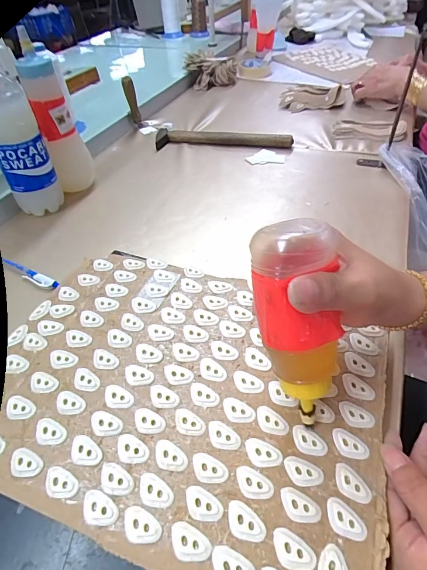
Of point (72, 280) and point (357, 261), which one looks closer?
point (357, 261)

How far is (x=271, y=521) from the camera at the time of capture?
0.719 feet

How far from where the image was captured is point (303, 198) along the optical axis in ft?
1.679

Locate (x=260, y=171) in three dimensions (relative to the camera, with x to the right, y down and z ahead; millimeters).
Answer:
(77, -185, 574)

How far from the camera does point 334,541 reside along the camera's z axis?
211 mm

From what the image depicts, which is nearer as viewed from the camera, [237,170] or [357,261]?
[357,261]

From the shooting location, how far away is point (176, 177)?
1.883 ft

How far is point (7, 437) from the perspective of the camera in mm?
258

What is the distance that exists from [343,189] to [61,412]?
473mm

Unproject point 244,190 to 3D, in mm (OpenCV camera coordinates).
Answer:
(47, -145, 541)

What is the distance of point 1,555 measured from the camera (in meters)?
0.213

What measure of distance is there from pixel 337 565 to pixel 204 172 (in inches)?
20.60

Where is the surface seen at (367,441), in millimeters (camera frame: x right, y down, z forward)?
(110, 112, 251)

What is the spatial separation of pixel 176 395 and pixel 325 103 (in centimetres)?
72.4

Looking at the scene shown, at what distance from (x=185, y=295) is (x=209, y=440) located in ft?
0.472

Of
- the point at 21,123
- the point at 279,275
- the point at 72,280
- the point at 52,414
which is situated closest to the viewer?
the point at 279,275

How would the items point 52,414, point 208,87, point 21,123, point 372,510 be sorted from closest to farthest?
point 372,510, point 52,414, point 21,123, point 208,87

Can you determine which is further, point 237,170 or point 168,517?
point 237,170

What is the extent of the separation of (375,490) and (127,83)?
697 mm

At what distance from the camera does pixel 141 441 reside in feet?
0.833

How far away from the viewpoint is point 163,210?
1.681 ft

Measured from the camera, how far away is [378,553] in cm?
20.6

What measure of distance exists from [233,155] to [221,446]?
50.9 centimetres
